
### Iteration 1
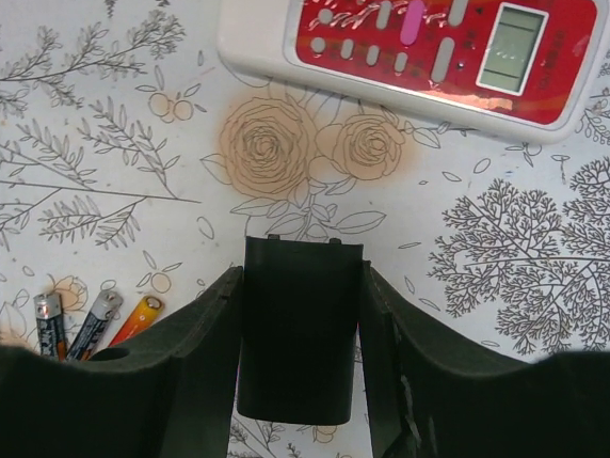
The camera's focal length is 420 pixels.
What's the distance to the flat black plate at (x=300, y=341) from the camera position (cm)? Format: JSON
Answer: {"value_cm": 14}
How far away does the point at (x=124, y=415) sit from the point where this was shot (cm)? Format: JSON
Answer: {"value_cm": 5}
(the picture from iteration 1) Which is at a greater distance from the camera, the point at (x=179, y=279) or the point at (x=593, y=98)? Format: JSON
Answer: {"value": "point at (x=179, y=279)"}

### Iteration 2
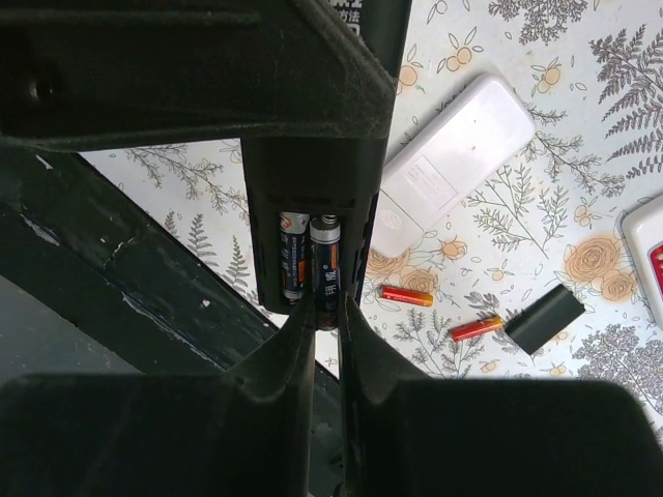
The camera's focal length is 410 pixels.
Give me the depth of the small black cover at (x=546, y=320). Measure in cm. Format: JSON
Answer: {"value_cm": 34}
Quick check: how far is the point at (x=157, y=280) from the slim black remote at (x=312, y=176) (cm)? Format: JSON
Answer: {"value_cm": 25}
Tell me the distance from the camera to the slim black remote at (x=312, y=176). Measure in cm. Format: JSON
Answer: {"value_cm": 11}
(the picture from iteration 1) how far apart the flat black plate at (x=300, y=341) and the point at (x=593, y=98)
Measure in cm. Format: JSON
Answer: {"value_cm": 14}
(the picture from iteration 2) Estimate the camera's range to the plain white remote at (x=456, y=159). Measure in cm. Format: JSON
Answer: {"value_cm": 26}
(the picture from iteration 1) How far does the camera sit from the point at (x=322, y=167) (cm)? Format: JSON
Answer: {"value_cm": 17}
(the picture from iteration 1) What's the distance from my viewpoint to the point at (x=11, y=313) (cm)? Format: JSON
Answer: {"value_cm": 20}
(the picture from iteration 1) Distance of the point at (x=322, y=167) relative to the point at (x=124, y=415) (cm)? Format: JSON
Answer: {"value_cm": 13}
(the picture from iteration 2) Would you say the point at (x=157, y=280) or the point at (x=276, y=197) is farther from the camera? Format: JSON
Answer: {"value": "point at (x=157, y=280)"}
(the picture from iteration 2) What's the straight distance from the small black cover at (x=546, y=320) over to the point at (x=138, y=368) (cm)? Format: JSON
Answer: {"value_cm": 36}
